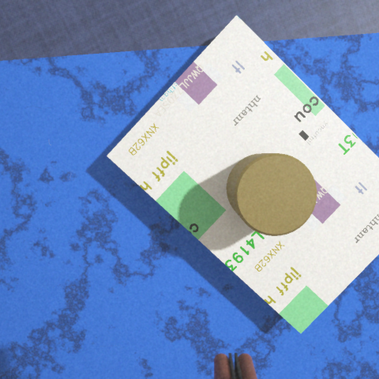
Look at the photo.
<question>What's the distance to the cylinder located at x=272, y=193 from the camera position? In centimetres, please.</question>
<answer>Roughly 21.3 centimetres.</answer>
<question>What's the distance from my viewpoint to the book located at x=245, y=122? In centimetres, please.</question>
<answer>Roughly 25.6 centimetres.</answer>
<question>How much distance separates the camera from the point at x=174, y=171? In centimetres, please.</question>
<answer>Roughly 25.9 centimetres.</answer>
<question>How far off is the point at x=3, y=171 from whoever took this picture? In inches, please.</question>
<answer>Roughly 11.3 inches.</answer>
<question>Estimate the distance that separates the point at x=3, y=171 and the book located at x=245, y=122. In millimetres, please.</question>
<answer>Roughly 181 millimetres.</answer>
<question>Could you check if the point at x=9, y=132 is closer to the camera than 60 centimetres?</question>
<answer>Yes.</answer>
